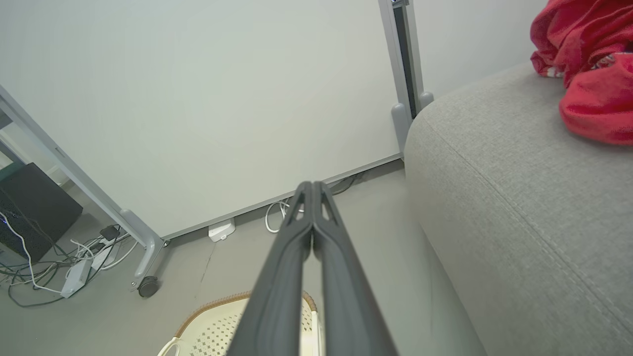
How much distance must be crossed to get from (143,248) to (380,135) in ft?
3.57

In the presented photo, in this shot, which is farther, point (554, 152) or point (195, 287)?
point (195, 287)

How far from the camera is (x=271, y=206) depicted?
0.93m

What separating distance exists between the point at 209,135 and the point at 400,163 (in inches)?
24.73

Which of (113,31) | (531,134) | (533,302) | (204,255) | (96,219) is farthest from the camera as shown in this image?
(96,219)

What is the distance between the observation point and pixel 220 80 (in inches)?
23.85

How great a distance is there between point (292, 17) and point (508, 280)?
60.7cm

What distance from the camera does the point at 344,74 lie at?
2.034ft

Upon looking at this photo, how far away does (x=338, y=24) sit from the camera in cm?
55.7

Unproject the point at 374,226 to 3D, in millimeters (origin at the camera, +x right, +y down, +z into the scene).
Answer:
(168, 141, 680)

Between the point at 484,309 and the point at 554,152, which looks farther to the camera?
the point at 484,309

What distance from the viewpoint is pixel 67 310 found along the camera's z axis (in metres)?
0.88

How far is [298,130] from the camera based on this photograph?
69.6cm

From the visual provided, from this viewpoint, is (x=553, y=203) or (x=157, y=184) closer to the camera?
(x=553, y=203)

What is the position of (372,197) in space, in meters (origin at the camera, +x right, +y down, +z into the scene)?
(0.183, 0.067, 0.774)

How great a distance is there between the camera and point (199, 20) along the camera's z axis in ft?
1.74

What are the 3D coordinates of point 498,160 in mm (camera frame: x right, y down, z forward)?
(193, -17, 249)

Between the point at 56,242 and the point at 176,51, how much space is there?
1.72 metres

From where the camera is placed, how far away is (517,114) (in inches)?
10.81

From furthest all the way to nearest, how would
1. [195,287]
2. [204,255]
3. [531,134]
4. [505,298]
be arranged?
[204,255] > [195,287] > [531,134] > [505,298]

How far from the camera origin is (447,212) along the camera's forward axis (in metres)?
0.31

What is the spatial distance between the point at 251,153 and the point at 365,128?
0.35 m

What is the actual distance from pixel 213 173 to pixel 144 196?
257 mm
